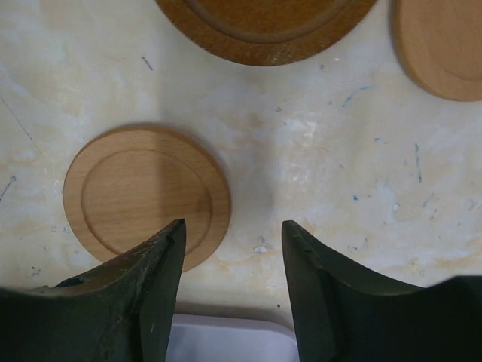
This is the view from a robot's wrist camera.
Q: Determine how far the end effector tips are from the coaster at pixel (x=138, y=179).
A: 2.2 in
